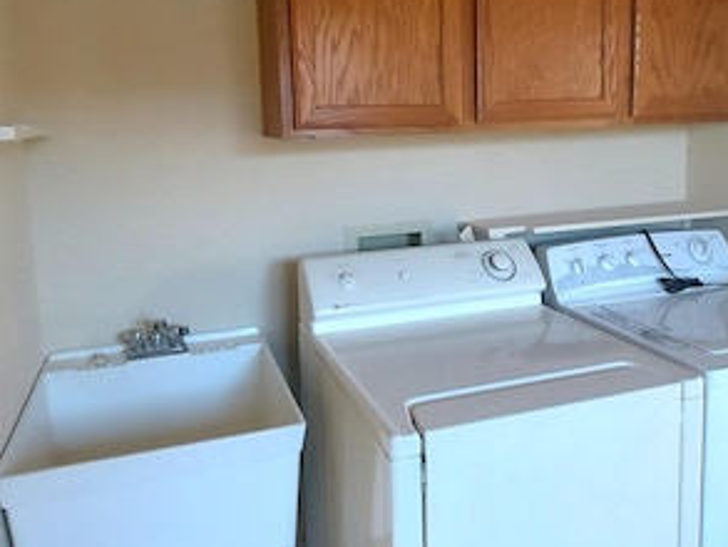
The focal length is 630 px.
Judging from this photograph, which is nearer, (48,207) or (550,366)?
(550,366)

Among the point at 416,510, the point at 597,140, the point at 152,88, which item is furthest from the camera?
the point at 597,140

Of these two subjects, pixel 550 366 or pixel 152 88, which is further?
pixel 152 88

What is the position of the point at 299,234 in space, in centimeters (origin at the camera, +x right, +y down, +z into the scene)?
(-20, -14, 196)

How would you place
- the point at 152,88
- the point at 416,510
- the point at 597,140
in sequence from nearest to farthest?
the point at 416,510, the point at 152,88, the point at 597,140

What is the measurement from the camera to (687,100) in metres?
1.88

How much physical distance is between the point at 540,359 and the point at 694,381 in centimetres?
31

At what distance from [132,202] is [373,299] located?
2.44 ft

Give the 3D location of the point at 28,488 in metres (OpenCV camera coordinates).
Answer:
(-0.64, 0.39, 1.27)

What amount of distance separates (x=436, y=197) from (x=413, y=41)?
63 centimetres

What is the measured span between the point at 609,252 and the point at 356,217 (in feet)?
2.68

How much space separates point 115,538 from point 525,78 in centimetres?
148

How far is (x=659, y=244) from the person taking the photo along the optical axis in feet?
6.92

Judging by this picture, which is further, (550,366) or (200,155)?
(200,155)

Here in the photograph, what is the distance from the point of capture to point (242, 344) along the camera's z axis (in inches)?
73.2

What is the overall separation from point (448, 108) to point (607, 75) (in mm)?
519

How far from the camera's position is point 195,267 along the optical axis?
1.88m

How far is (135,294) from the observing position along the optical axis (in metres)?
1.85

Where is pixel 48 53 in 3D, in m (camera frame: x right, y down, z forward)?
(-0.85, -0.60, 1.61)

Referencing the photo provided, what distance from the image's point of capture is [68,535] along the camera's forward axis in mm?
1339

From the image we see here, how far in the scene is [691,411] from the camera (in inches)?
54.2

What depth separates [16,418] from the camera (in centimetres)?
147

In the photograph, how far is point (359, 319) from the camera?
69.0 inches
